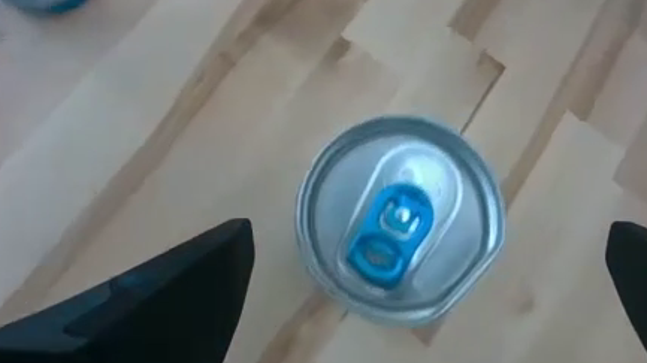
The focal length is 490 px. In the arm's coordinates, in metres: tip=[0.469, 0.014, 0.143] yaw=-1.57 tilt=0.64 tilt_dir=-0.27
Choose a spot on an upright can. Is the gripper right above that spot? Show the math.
Upright can: pixel (399, 218)
Spot straight below the gripper: (425, 244)
Error right in the image ≈ -0.007 m
Error up in the image ≈ 0.006 m
Image right, in the arm's axes = (cos(yaw), sin(yaw)) = (cos(-1.57), sin(-1.57)) = (0.001, -1.000)
Image up, in the arm's axes = (-sin(yaw), cos(yaw)) = (1.000, 0.001)
Move = error right · image right + error up · image up = -0.007 · (0.001, -1.000) + 0.006 · (1.000, 0.001) = (0.006, 0.007) m
Goal = tip + move = (0.469, 0.014) + (0.006, 0.007) = (0.475, 0.021) m
Distance to move = √(0.006² + 0.007²) = 0.009 m
Lined up (within 0.02 m)? 0.009 < 0.02, so yes
